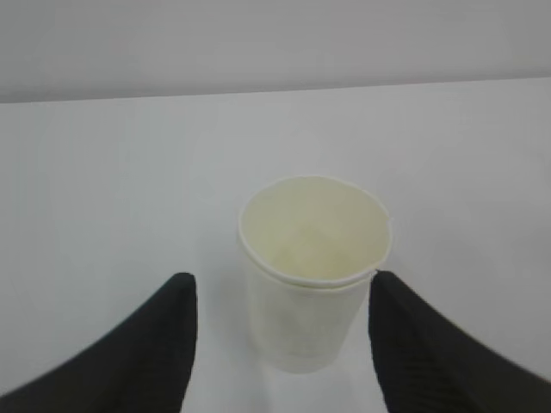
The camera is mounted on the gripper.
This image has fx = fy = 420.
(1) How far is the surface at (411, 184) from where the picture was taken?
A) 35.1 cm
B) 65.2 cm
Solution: A)
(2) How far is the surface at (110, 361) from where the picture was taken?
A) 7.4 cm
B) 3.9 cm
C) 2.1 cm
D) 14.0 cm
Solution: A)
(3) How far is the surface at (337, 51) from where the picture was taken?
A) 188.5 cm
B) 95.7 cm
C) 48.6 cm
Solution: C)
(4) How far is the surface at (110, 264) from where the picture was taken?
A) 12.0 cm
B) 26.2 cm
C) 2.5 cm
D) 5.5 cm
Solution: B)
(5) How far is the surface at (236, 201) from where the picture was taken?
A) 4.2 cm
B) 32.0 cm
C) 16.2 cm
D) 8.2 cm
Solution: B)
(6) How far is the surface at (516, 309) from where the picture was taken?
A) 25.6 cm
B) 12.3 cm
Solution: A)
